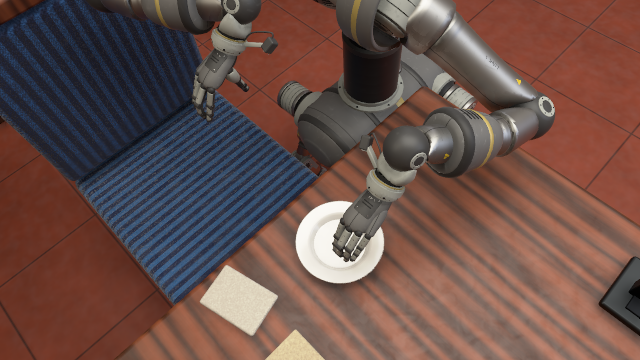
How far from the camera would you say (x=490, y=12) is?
2.35 m

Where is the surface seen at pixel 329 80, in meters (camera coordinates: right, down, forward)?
(0.045, -0.470, 2.186)

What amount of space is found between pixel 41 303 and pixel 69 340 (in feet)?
0.65

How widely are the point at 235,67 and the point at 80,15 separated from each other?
3.873 feet

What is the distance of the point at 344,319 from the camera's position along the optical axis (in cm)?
88.0

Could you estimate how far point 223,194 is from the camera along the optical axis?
1.39 metres

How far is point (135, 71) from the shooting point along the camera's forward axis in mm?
1317

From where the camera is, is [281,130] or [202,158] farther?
[281,130]

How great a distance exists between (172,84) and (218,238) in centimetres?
51.3

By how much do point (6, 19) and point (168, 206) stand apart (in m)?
0.61

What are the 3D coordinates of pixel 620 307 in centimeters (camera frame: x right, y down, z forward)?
(54.7, 23.2, 84.3)

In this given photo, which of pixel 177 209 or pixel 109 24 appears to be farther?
pixel 177 209

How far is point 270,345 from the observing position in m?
0.86

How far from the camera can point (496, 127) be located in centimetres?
77.2

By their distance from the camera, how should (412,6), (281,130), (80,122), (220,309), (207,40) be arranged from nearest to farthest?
(412,6), (220,309), (80,122), (281,130), (207,40)

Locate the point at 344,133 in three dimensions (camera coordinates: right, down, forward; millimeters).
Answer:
(70, -134, 1331)

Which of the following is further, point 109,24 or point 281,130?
point 281,130

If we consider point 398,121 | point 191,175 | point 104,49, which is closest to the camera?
point 398,121

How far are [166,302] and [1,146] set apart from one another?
114.8 cm

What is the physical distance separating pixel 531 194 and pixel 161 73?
106.9cm

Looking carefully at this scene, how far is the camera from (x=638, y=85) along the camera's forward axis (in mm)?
2060

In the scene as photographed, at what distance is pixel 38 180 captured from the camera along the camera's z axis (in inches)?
78.83

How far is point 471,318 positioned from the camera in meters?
0.87
